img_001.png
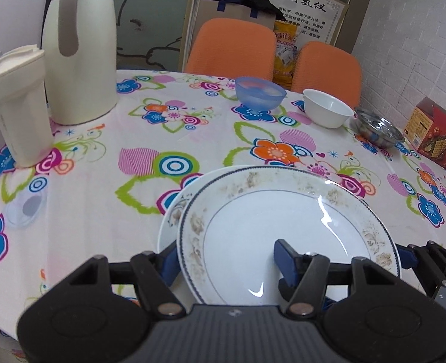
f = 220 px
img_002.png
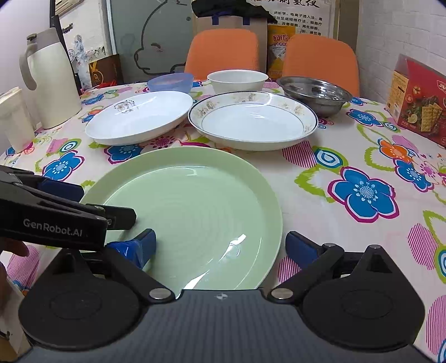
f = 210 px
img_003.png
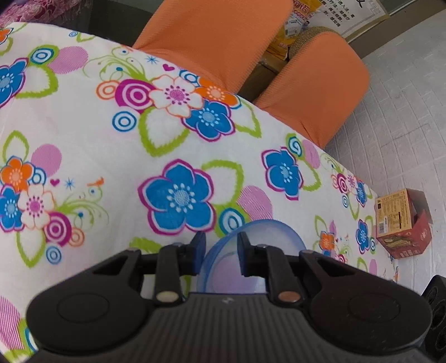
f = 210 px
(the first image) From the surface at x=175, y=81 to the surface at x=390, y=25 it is 48 in.
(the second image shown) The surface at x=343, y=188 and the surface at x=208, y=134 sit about 6 in from each other.
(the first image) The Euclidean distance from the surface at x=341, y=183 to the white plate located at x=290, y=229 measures 6 in.
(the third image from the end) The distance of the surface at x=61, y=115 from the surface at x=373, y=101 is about 52 in.
